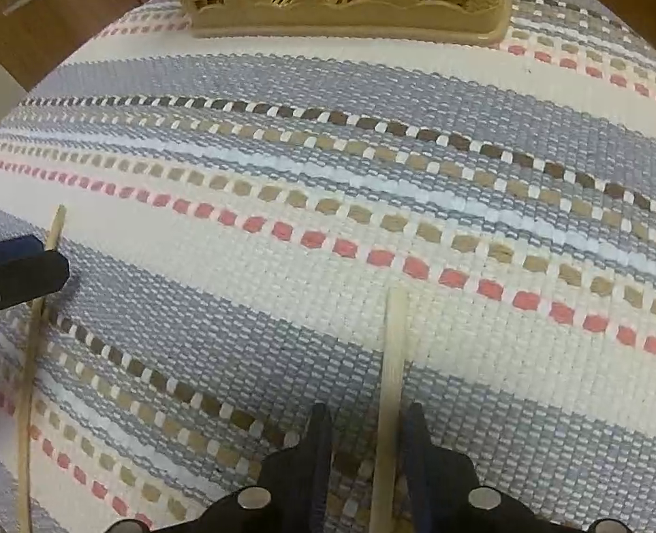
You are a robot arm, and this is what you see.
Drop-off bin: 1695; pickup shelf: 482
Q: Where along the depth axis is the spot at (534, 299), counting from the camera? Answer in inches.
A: 5.1 inches
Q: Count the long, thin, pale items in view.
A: Two
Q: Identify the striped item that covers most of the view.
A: It is a woven cloth.
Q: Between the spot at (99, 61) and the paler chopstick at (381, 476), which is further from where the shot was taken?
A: the spot at (99, 61)
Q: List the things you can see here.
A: There are thin wooden sticks, a striped woven cloth, part of a tan container, black gripper fingers and a dark object at the left.
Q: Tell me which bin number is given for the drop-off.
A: The drop-off bin is 1695.
